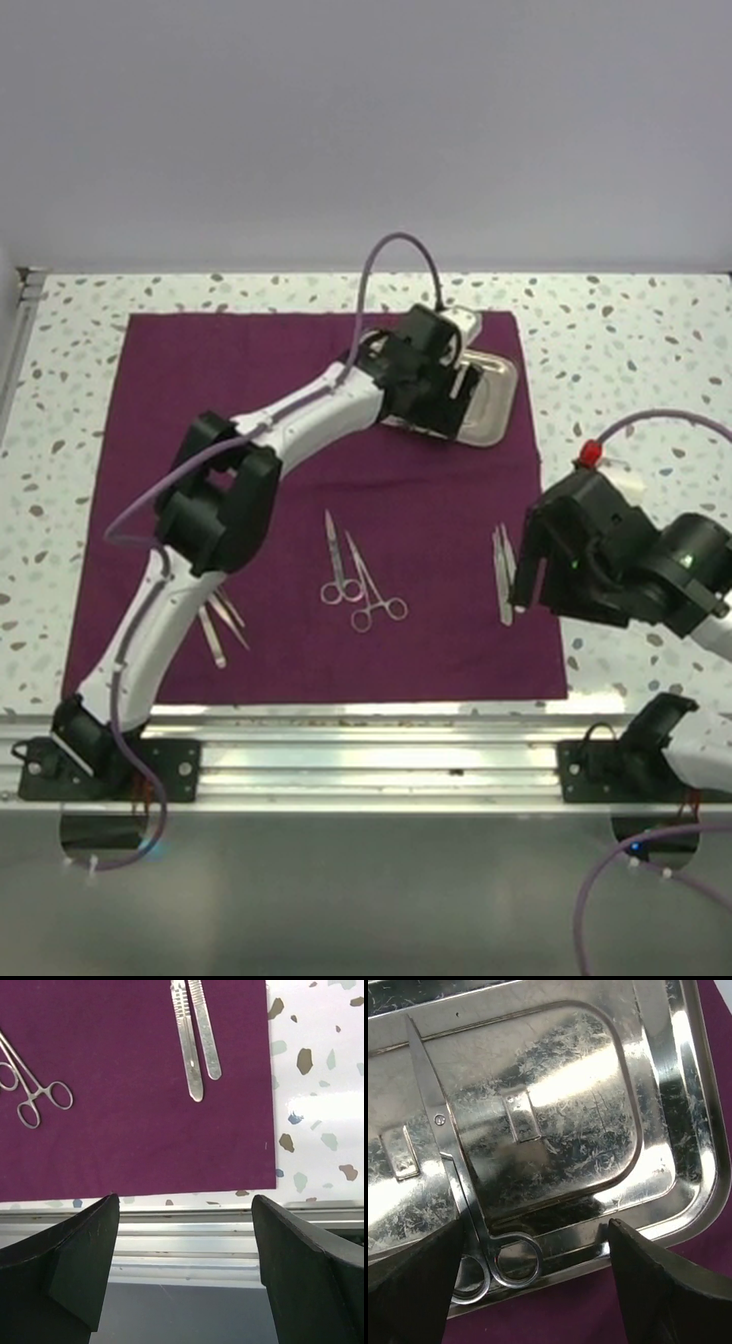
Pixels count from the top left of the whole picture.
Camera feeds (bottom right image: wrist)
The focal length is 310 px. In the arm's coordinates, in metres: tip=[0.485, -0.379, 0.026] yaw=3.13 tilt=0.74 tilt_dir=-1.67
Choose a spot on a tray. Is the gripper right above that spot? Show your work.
Tray: pixel (675, 1138)
Going straight down, the gripper lands at: (536, 1223)
Error right in the picture ≈ 0.069 m
Error up in the picture ≈ 0.041 m
Picture right, in the arm's axes = (cos(yaw), sin(yaw)) = (cos(3.13), sin(3.13)) = (-1.000, 0.012)
Picture up, in the arm's axes = (-sin(yaw), cos(yaw)) = (-0.012, -1.000)
Move = error right × picture right + error up × picture up = 0.069 × (-1.000, 0.012) + 0.041 × (-0.012, -1.000) = (-0.069, -0.040) m
Goal = tip + move = (0.485, -0.379) + (-0.069, -0.040) = (0.416, -0.419) m
Distance to move = √((-0.069)² + (-0.040)²) = 0.080 m
Lined up (within 0.02 m)? 0.080 ≥ 0.02, so no
